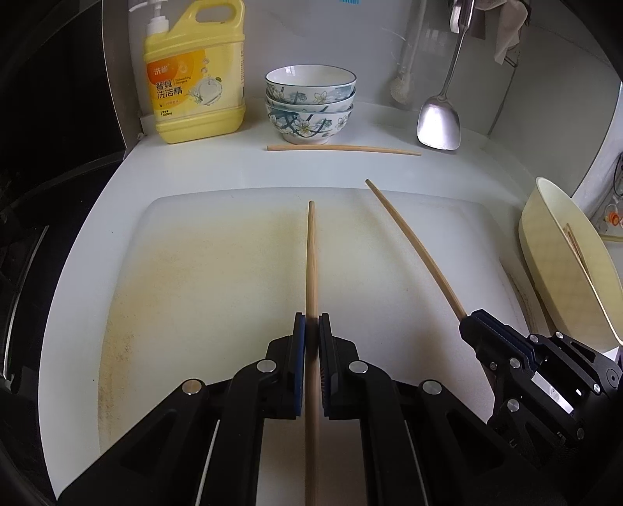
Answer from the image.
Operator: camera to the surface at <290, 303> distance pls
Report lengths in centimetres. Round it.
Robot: 15 centimetres
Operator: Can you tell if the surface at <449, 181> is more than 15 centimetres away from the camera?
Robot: yes
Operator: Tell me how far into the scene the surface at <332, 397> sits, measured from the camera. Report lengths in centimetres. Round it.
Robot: 7 centimetres
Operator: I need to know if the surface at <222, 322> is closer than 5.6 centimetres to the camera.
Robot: no
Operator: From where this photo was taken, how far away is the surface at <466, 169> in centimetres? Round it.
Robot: 34 centimetres
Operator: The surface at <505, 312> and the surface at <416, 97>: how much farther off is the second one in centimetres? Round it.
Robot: 18 centimetres
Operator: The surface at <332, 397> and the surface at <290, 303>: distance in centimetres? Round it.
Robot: 9 centimetres
